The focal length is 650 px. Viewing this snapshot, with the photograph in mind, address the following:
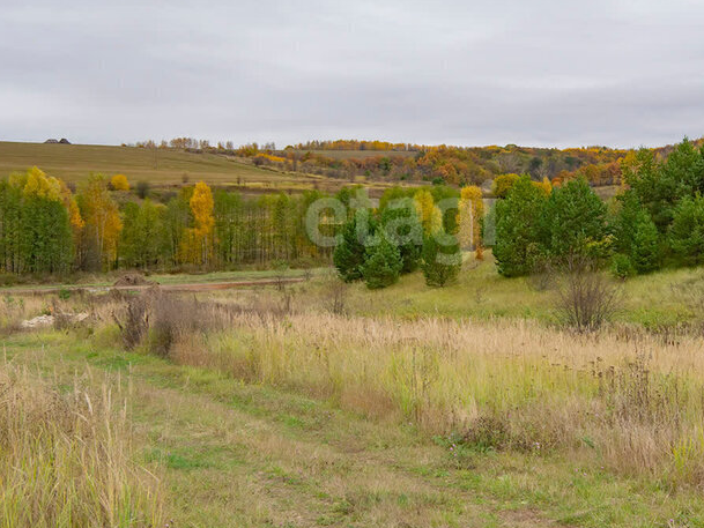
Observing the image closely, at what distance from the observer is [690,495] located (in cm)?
541

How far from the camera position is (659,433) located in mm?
6473

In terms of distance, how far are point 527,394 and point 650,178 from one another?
46.7m

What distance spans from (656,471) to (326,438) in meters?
3.98

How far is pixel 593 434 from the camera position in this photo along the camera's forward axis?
22.8 ft

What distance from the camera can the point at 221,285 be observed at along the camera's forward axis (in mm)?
52327

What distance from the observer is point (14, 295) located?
3896cm

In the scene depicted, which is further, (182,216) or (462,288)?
(182,216)

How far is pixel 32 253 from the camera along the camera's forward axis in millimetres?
65884

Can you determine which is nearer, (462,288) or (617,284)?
(617,284)

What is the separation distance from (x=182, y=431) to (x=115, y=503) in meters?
4.03

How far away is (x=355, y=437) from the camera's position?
827 cm

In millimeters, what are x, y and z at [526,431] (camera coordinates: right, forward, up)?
(2060, 7511, -1974)

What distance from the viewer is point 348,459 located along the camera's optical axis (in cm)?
729

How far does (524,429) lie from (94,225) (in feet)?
233

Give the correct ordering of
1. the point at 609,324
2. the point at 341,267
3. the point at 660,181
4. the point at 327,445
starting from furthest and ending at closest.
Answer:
the point at 341,267 → the point at 660,181 → the point at 609,324 → the point at 327,445

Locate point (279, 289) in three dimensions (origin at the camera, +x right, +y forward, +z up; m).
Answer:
(-5.23, 48.14, -1.87)

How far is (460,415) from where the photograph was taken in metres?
8.18

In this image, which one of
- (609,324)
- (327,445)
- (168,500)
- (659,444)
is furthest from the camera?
(609,324)

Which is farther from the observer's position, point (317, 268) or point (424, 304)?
point (317, 268)

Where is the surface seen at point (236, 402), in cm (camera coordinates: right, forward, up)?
(-179, 1038, -218)

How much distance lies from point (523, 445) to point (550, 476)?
1.06 meters

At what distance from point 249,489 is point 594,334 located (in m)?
9.81
